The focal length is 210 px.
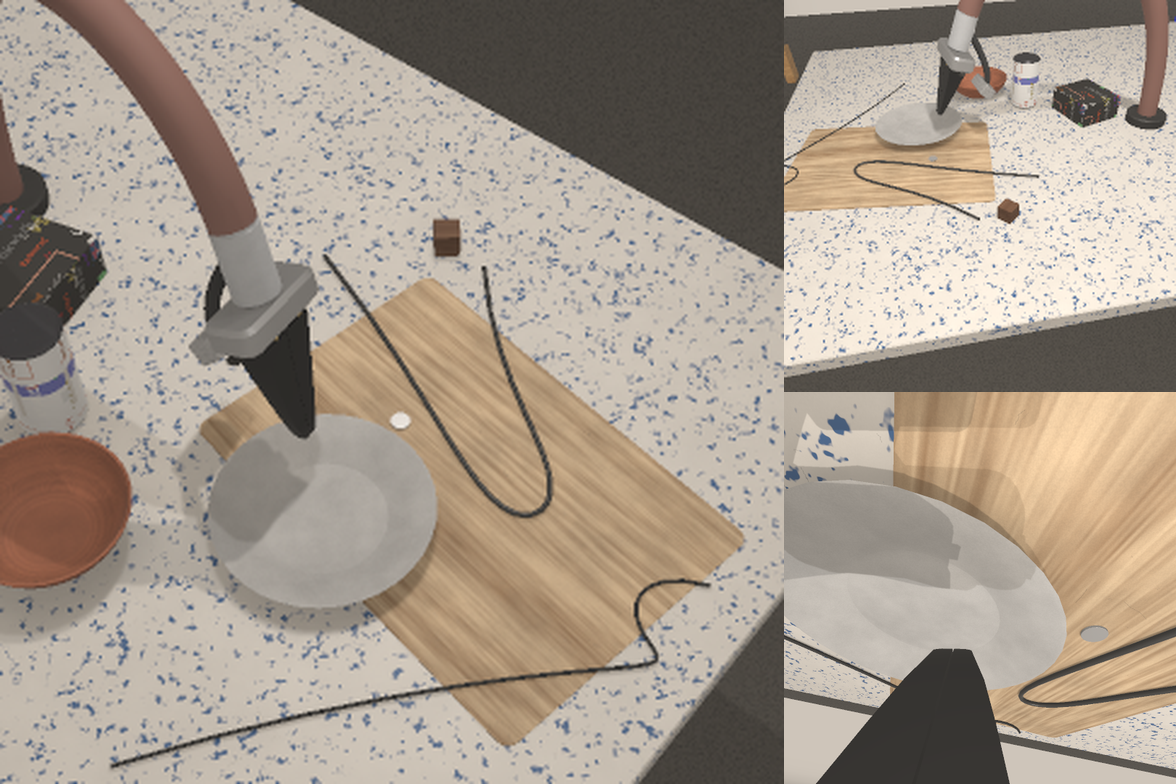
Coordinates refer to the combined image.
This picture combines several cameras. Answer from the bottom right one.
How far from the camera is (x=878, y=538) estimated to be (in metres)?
0.12

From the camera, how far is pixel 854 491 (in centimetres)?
8.4

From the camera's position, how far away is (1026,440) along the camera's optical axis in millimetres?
80

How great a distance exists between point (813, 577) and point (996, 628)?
0.417 feet

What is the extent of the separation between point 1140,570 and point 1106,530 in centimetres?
3.4

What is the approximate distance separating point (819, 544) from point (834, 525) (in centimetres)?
2.2

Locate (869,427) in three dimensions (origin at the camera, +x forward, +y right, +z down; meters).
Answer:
(0.088, -0.044, -0.065)

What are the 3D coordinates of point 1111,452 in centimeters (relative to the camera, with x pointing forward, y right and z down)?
(7.7, 5.0, -5.1)

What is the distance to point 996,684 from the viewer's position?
19.5 cm

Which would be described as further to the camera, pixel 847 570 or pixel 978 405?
pixel 847 570

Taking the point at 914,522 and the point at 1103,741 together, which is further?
the point at 1103,741

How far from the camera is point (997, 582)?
0.12 m

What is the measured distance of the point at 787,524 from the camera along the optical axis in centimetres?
10.6

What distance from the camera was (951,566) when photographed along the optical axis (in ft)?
0.41

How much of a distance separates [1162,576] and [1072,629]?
65 mm

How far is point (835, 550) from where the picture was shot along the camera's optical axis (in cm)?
12.6

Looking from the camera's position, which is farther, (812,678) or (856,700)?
(856,700)
